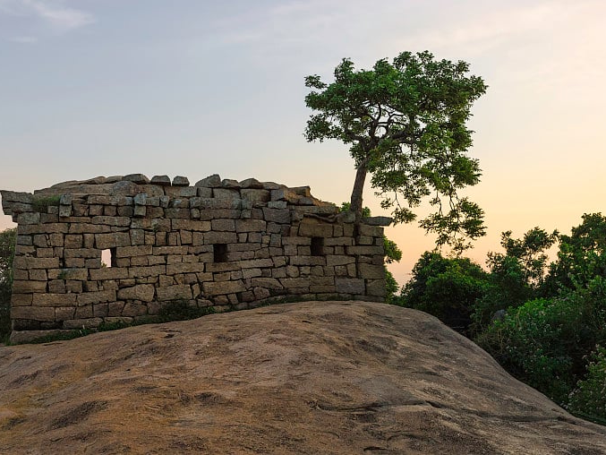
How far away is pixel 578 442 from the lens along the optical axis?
6.90 meters

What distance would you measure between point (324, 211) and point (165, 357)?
8.07 metres

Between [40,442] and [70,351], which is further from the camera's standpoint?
[70,351]

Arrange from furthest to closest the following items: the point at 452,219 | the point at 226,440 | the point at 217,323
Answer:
the point at 452,219 > the point at 217,323 > the point at 226,440

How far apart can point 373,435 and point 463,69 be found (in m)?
13.8

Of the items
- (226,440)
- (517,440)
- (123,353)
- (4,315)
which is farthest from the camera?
(4,315)

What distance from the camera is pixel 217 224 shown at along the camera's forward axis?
14654 millimetres

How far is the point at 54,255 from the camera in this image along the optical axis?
1320cm

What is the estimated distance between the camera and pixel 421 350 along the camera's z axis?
9901 mm

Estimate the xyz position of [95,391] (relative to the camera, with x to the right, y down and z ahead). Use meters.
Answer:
(-2.51, 1.98, 7.18)

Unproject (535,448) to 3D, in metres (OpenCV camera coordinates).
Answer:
(2.47, 2.34, 6.36)

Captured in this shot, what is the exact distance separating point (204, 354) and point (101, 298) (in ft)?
19.1

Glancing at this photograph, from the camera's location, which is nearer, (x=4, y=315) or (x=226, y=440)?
(x=226, y=440)

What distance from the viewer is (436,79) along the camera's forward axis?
17.1 metres

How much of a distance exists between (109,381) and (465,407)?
446cm

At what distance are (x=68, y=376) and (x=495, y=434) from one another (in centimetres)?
591

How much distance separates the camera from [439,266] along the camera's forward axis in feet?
68.2

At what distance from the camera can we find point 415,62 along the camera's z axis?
1748 centimetres

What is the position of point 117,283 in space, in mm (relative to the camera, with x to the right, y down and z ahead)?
(-4239, 1280, 13611)

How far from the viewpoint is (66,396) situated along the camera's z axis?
294 inches

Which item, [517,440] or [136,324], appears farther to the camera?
[136,324]

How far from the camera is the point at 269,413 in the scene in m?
6.02

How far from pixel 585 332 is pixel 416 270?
25.7ft
